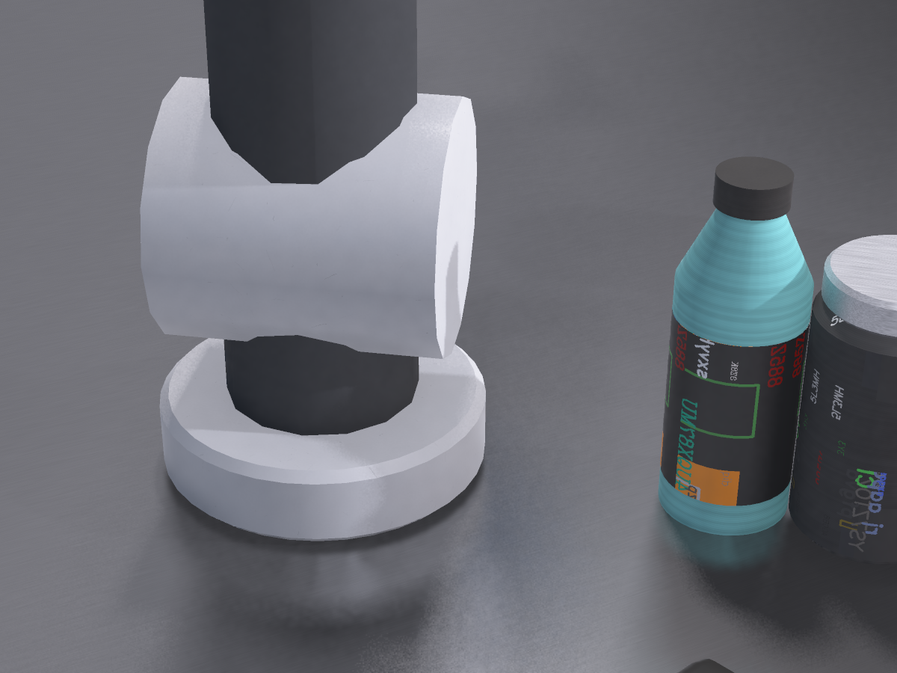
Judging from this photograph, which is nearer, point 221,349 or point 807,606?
point 807,606

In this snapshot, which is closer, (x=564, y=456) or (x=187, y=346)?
(x=564, y=456)

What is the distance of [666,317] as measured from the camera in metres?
0.911

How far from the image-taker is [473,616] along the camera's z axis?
2.322ft

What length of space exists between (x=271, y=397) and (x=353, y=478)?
50 mm

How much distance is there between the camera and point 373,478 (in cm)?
73.4

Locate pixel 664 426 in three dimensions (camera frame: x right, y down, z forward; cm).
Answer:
(9.0, 3.7, 75.6)

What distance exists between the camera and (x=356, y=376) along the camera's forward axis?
0.743 meters

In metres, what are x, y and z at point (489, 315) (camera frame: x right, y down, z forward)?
(0.021, -0.011, 0.912)

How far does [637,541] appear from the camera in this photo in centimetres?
75.0

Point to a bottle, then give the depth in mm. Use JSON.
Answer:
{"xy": [736, 357], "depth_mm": 711}

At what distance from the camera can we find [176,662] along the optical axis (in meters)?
0.684

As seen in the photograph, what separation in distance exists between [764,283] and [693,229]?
0.297 metres

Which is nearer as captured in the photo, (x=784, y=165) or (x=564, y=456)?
(x=784, y=165)

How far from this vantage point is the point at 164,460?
0.799m

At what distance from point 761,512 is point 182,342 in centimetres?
30.0

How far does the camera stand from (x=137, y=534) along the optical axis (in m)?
0.753

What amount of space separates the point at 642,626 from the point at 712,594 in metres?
0.036
